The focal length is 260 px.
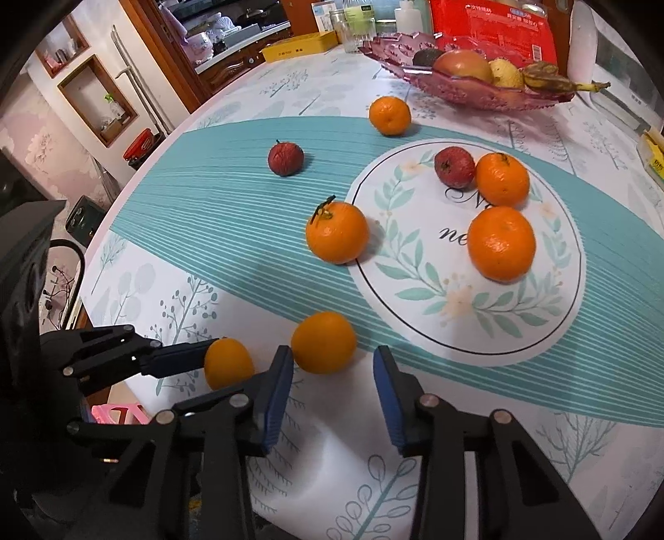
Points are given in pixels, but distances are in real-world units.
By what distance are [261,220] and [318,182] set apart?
59 mm

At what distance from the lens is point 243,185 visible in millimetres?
229

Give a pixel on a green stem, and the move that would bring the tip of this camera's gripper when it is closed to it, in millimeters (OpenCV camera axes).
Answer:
(323, 206), offset (-7, -83, 16)

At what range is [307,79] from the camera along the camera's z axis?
13.03 inches

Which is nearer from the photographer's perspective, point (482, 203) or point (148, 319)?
point (482, 203)

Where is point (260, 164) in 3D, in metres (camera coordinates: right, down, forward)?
(-0.076, -0.127, 0.238)

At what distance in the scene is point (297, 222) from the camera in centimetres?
19.2

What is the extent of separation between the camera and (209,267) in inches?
7.68

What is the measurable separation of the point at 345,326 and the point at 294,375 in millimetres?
48

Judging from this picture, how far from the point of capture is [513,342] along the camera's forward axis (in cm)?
12.2

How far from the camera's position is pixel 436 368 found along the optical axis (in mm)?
129

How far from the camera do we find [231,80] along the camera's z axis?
3.408ft

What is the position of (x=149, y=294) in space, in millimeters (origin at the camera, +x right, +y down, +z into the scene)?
(-181, 9, 203)

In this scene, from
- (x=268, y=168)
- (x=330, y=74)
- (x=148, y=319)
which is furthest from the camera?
(x=330, y=74)

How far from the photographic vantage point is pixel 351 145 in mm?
219

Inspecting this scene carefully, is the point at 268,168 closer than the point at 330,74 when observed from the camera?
Yes

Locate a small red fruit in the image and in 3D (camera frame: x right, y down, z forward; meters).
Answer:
(455, 166), at (0.088, -0.086, 0.154)

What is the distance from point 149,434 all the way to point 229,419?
1.14 inches

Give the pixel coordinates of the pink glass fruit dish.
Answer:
[469, 92]

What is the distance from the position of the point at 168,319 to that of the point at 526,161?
1.195 feet
